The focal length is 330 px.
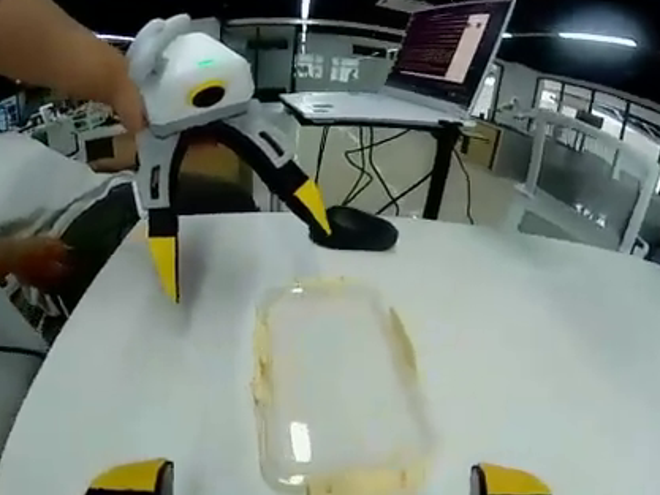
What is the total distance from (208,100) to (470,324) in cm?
28.3

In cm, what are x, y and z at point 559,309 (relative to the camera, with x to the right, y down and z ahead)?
(27.2, 6.0, 32.2)

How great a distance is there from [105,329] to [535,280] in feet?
1.579

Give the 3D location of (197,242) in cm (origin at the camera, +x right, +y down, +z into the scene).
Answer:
(-15.6, -0.9, 37.3)

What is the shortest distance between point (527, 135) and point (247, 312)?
505.0 cm

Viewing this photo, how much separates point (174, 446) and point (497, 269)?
1.274 feet

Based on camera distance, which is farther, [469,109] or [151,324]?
[469,109]

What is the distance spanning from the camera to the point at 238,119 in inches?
9.71

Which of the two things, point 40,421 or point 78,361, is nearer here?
point 40,421

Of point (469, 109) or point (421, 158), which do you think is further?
point (421, 158)

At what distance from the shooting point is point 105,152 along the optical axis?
1.414 m

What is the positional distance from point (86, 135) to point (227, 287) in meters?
1.768

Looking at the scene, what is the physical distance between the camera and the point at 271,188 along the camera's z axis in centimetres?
26.5

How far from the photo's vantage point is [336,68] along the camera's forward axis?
14.763 ft

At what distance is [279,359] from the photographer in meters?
0.229

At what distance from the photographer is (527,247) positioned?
0.456 metres

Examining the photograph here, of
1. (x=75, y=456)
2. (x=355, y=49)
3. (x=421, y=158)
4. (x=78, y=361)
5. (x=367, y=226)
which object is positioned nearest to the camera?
(x=75, y=456)

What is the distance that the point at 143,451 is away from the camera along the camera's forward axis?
0.149m

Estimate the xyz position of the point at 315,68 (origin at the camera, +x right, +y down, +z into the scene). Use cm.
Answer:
(-18.0, -271.9, 451.0)

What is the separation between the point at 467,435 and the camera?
0.182 metres

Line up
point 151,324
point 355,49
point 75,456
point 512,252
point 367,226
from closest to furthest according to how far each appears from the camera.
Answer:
point 75,456, point 151,324, point 367,226, point 512,252, point 355,49

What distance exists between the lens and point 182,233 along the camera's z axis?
15.46 inches

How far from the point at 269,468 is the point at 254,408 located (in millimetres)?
45
